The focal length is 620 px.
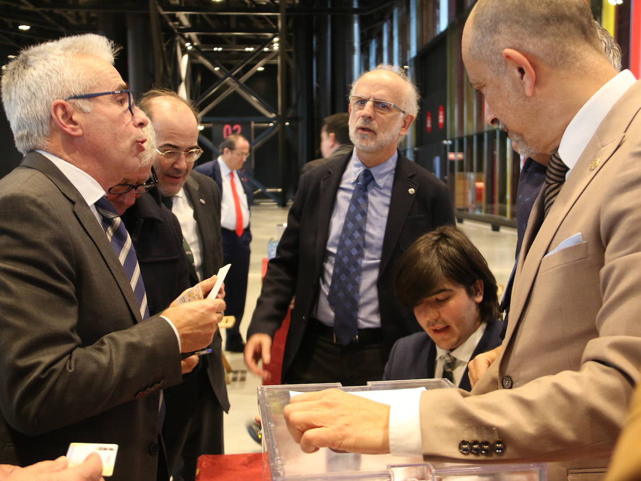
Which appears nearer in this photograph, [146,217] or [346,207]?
[146,217]

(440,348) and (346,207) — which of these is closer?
(440,348)

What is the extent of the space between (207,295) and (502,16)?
1.29 meters

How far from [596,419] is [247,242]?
17.4 feet

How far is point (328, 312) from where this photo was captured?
105 inches

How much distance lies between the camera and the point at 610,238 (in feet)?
3.25

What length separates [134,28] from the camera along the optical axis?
486 inches

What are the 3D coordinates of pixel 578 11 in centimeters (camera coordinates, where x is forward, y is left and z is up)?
(121, -51, 46)

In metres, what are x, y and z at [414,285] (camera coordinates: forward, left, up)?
(2.22, -0.34, -0.16)

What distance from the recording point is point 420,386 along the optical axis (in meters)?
1.33

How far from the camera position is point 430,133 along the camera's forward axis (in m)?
16.5

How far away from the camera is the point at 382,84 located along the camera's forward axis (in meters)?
2.82

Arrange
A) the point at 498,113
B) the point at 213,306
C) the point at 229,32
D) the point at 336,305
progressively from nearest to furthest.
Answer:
the point at 498,113 < the point at 213,306 < the point at 336,305 < the point at 229,32

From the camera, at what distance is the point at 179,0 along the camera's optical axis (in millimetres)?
13417

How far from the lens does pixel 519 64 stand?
1221 millimetres

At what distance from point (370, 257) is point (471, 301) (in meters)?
0.55

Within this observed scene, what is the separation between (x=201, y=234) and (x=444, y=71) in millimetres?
13172

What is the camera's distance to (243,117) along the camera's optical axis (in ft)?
73.0

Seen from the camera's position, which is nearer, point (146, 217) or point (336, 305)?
point (146, 217)

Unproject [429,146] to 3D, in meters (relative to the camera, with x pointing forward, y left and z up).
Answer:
(16.38, -2.91, 2.51)

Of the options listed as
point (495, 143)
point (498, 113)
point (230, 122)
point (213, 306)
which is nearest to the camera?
point (498, 113)

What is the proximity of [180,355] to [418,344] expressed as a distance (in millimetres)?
989

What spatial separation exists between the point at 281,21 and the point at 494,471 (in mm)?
11895
